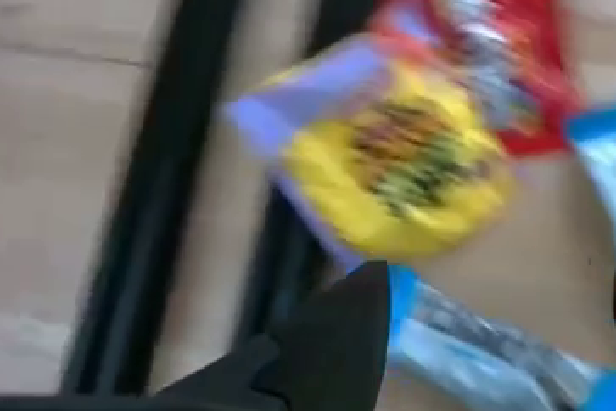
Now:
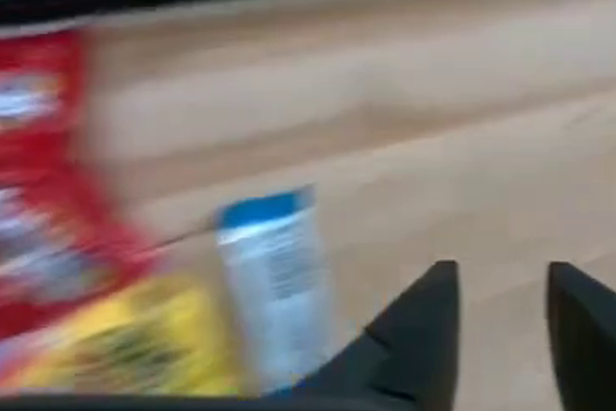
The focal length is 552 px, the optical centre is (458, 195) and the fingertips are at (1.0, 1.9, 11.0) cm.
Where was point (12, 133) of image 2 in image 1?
out of view
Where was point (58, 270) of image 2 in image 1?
[502, 95]
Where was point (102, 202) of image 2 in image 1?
[556, 46]
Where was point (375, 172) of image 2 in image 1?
out of view
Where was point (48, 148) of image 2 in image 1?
out of view
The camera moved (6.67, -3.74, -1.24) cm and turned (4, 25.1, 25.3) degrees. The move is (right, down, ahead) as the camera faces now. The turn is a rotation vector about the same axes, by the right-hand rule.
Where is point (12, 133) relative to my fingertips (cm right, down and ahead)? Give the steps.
Same point in image 1: out of view, so can't triangulate
Depth ≈ 21.7 cm
Right of the camera ≈ -17.8 cm
Down from the camera ≈ -2.5 cm
Offset = (right, down, depth) − fingertips = (-17.8, -2.5, 21.7) − (1.0, 1.9, 11.0) = (-18.8, -4.4, 10.7) cm
Between the fingers? no
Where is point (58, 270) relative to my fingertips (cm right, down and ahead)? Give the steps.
Same point in image 1: (502, 95)
Lens distortion: small
With the camera's turn undone = (502, 95) rotated by (-4, -25.1, -25.3) degrees = (217, 173)
Parallax in x = 217 − 58 = 159 px
Pixels from centre = 217 − 458 = -241 px
Depth = (focal length × move right − pixels from centre × move ahead) / parallax = (552 × 6.67 − (-241) × (-1.24)) / 159 = (3681.84 − 298.84) / 159 = 3383 / 159 = 21.3 cm
Right of the camera ≈ -15.6 cm
Down from the camera ≈ 3.0 cm
Offset = (right, down, depth) − fingertips = (-15.6, 3.0, 21.3) − (1.0, 1.9, 11.0) = (-16.6, 1.1, 10.3) cm
Between the fingers? no
